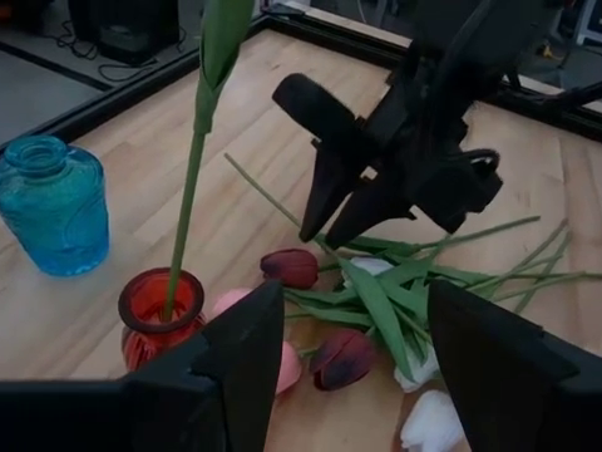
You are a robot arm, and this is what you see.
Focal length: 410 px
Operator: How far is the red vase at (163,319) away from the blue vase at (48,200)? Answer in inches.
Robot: 5.4
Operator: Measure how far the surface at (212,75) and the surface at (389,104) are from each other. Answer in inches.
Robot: 6.6
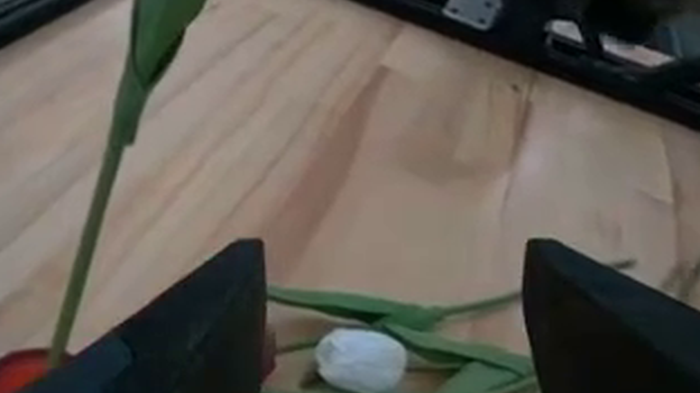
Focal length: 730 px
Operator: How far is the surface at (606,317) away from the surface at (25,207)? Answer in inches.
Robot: 15.8
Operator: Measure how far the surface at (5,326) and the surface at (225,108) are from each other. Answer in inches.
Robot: 9.6
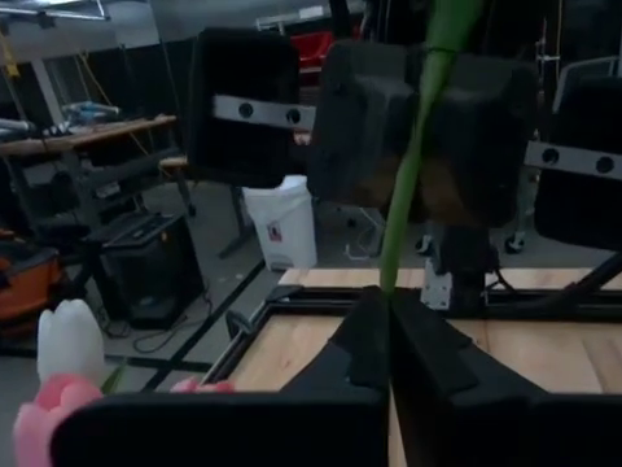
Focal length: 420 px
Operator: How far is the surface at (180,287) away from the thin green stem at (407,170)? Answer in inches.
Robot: 100.6
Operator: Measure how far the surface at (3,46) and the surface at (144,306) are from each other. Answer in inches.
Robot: 140.6
